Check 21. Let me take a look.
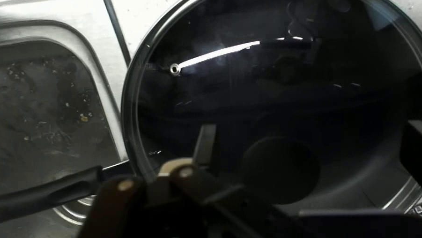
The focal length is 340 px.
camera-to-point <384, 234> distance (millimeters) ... 83
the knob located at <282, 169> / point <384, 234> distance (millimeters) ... 159
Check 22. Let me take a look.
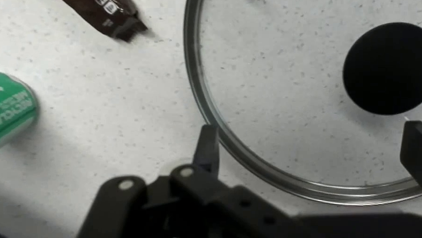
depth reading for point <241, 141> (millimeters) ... 304
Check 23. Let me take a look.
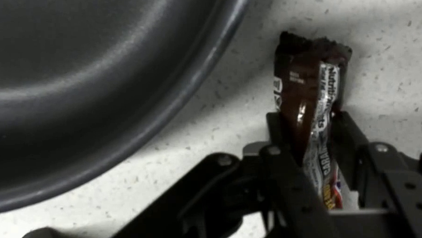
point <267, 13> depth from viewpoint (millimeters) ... 159
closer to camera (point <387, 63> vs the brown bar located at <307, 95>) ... brown bar located at <307, 95>
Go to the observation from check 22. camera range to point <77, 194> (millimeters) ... 354
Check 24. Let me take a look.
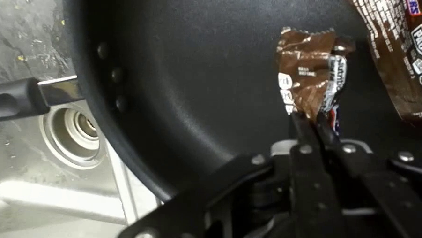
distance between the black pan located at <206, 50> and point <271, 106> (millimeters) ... 64
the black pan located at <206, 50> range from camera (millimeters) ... 249
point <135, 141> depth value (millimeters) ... 253
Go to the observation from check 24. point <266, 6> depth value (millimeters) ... 221
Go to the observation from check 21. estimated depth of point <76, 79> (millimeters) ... 526
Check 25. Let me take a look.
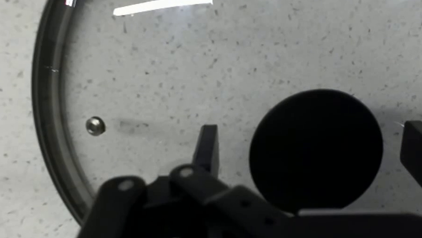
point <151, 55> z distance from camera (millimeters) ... 195
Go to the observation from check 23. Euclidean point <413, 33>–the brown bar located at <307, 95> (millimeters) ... 68
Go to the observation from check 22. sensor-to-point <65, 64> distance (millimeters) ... 299
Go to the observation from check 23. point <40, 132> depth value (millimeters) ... 172
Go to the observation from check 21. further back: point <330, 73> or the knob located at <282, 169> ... point <330, 73>
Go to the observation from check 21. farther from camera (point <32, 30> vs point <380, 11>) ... point <32, 30>
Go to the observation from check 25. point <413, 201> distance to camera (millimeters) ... 224
